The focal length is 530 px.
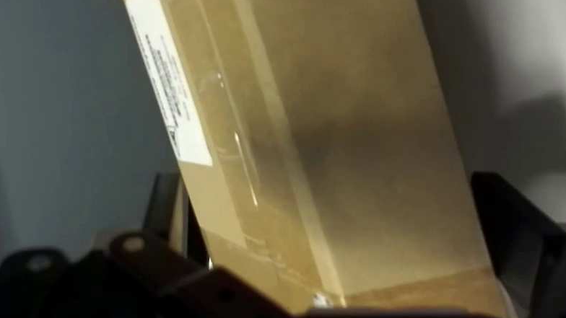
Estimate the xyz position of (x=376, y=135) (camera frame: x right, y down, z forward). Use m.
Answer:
(0.024, -0.006, 0.139)

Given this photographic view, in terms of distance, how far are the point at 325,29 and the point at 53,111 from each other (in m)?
1.367

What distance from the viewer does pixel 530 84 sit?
0.515 ft

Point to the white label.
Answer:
(170, 71)

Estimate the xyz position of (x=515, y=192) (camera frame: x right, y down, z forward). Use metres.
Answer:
(0.060, 0.008, 0.148)

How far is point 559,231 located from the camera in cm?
13.4

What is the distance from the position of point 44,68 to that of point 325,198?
51.74 inches

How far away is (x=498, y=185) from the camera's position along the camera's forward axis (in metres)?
0.152

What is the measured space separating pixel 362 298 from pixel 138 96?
4.725 ft

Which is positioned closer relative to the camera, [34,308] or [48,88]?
[34,308]

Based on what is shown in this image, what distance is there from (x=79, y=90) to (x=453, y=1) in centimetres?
135.2

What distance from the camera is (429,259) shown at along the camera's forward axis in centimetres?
14.4

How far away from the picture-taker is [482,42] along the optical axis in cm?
16.2

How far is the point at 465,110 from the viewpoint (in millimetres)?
174

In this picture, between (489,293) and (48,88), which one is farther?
(48,88)

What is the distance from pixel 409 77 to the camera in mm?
139

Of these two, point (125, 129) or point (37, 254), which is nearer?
point (37, 254)

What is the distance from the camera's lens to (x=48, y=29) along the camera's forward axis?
4.044ft
